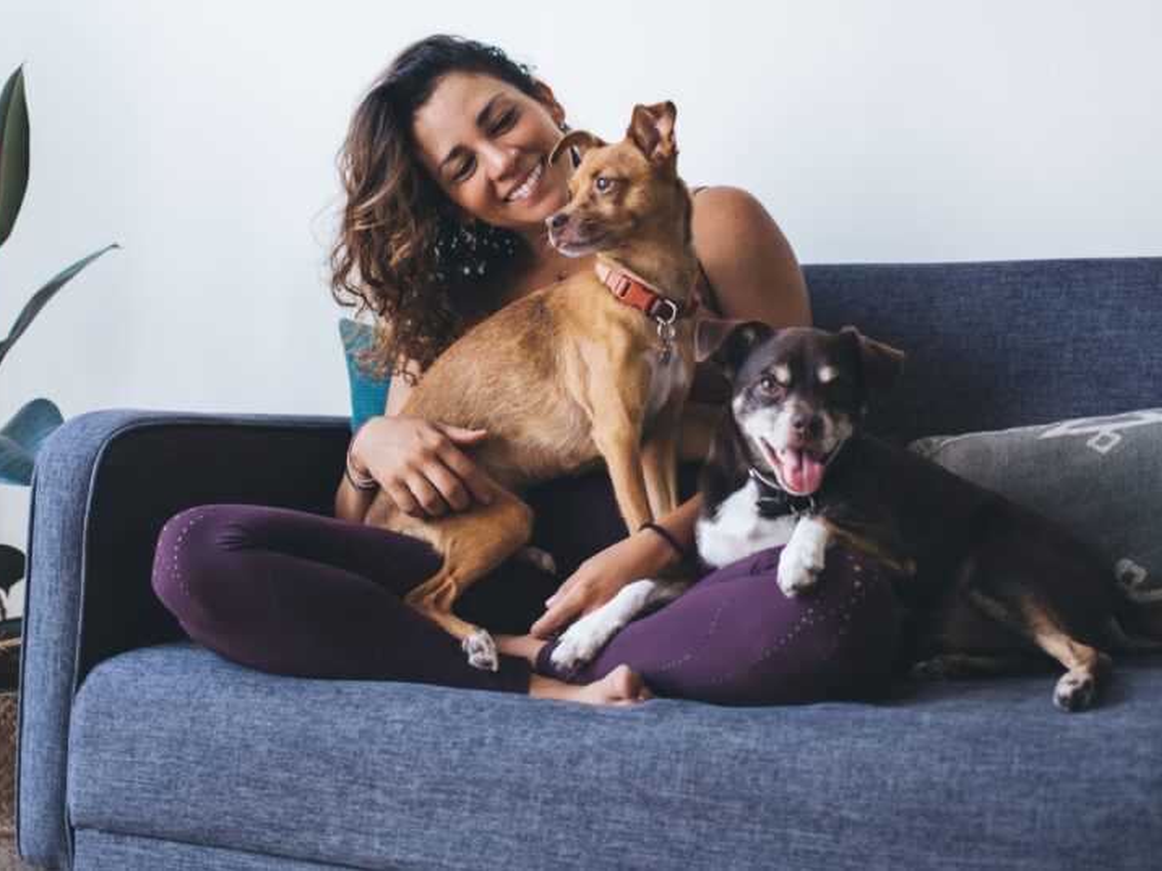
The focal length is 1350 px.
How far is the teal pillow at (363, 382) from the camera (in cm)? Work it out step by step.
Edge pixels: (342, 317), (357, 430)
Physical size ≈ 21.9 cm
Size in the image = √((357 − 342)² + (430 − 317)²) = 114 px
Distance from the camera = focal length × physical size ÷ size in the image = 1350 × 21.9 ÷ 114 = 259.3 cm
